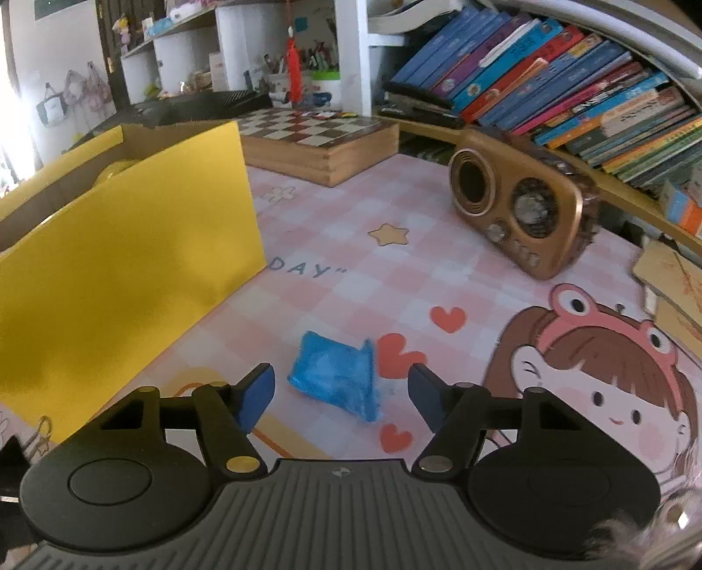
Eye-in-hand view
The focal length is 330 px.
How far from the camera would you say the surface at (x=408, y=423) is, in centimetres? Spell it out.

sixteen centimetres

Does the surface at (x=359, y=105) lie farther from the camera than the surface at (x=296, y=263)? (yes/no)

yes

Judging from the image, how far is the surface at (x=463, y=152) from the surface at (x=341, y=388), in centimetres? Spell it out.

twenty-two centimetres

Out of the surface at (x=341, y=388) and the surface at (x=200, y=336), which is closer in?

the surface at (x=341, y=388)

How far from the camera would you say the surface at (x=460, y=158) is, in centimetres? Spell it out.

twenty-five centimetres

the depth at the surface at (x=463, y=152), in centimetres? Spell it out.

twenty-five centimetres

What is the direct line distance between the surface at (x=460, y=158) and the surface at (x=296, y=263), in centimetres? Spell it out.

seventeen centimetres

